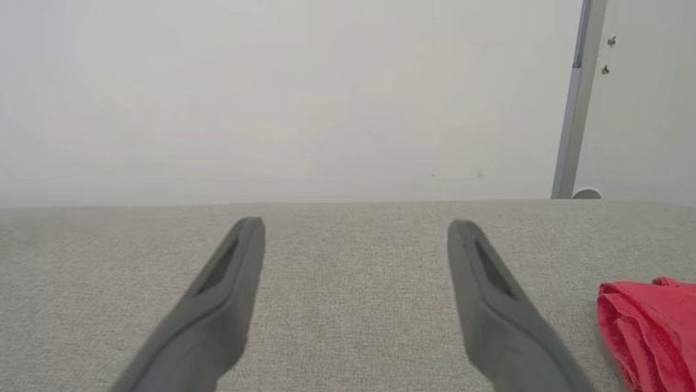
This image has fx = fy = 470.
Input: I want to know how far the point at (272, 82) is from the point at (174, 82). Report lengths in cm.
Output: 12.6 centimeters.
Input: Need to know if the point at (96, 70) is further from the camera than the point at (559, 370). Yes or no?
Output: Yes.
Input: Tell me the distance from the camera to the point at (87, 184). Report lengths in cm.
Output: 65.7 centimeters.
